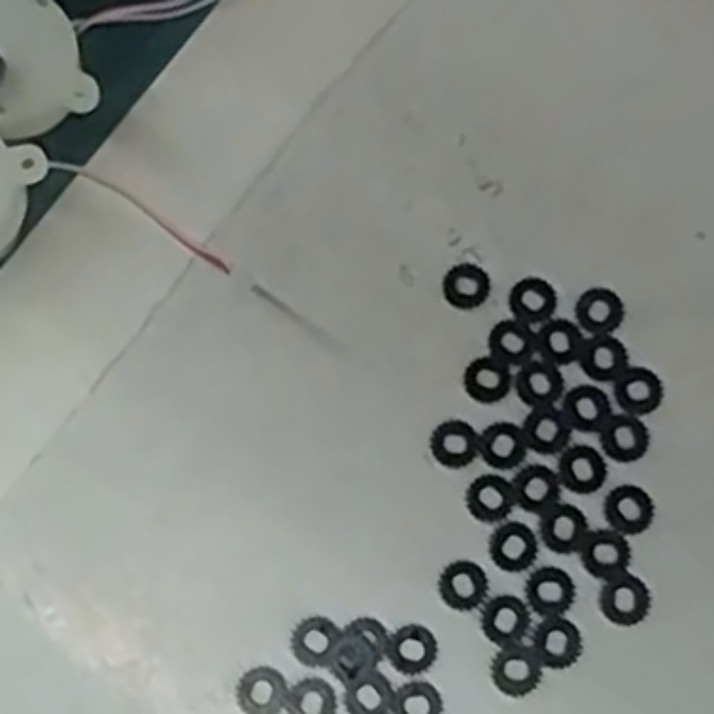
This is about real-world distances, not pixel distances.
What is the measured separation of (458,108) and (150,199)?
0.076m

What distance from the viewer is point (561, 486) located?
253mm

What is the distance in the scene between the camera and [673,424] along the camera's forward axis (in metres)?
0.256

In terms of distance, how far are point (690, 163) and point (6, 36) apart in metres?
0.157

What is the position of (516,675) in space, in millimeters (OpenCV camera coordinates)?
(33, 66, 243)

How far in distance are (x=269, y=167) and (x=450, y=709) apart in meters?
0.128

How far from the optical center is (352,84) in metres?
0.276

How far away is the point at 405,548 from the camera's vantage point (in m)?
0.250

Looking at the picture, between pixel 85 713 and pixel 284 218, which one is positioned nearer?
pixel 85 713

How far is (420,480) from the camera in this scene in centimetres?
25.3

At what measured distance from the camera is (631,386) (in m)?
0.258

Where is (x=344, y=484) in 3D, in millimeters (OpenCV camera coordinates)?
(-3, 28, 254)

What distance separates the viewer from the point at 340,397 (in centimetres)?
25.9

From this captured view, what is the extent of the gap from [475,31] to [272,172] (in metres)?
0.061

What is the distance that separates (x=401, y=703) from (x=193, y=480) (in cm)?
6.5

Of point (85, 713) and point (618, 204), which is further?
point (618, 204)

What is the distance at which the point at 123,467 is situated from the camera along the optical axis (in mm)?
255

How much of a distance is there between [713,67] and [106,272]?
0.151 metres

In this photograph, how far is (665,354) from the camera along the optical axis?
0.260m

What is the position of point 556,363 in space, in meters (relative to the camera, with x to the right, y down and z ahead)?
(0.044, 0.001, 0.260)
